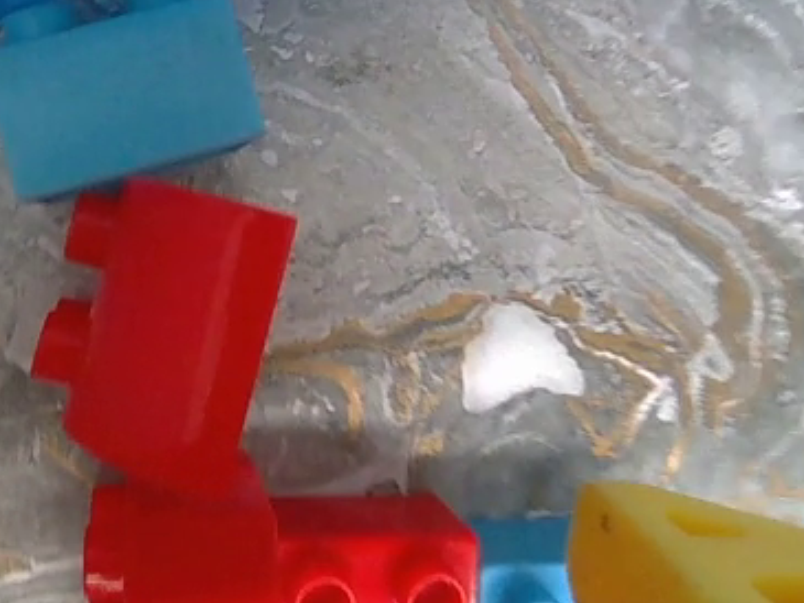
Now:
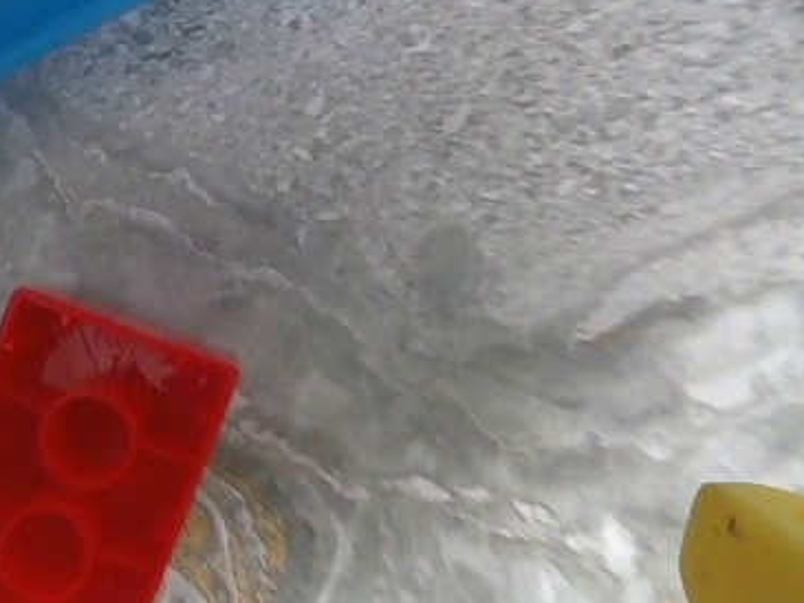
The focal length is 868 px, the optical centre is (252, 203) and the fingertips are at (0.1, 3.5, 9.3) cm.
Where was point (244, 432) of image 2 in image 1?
[793, 232]
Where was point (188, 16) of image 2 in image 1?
out of view
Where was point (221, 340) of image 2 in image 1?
[793, 148]
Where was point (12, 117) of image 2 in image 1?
out of view
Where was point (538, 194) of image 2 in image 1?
out of view
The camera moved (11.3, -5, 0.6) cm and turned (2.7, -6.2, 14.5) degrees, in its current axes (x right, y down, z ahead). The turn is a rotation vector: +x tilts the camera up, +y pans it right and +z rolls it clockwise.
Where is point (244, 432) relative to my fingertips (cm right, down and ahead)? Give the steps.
Match in image 1: (793, 232)
Lens distortion: small
With the camera's turn undone = (793, 232) rotated by (-2.7, 6.2, -14.5) degrees = (926, 117)
Parallax in x = 926 - 244 = 682 px
Pixels from centre = 926 - 252 = 674 px
Depth = (focal length · move right - pixels from centre · move ahead) / parallax = (868 · 11.3 - 674 · 0.6) / 682 = (9808.4 - 404.4) / 682 = 9404 / 682 = 13.8 cm
Right of the camera = (x - centre x) · depth / focal length = (244 - 252) · 13.8 / 868 = -0.1 cm
Down from the camera = (y - centre y) · depth / focal length = (432 - 203) · 13.8 / 868 = 3.6 cm
Offset = (right, down, depth) - fingertips = (-0.1, 3.6, 13.8) - (0.1, 3.5, 9.3) = (-0.2, 0.1, 4.5) cm
Would closing now pinch that exact spot? no
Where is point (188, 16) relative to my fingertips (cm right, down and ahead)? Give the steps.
Match in image 1: out of view, so can't triangulate
Depth ≈ 14.0 cm
Right of the camera = (x - centre x) · depth / focal length = (188 - 252) · 14.0 / 868 = -1.0 cm
Down from the camera = (y - centre y) · depth / focal length = (16 - 203) · 14.0 / 868 = -3.0 cm
Offset = (right, down, depth) - fingertips = (-1.0, -3.0, 14.0) - (0.1, 3.5, 9.3) = (-1.1, -6.5, 4.7) cm
Would closing now pinch that exact spot? no
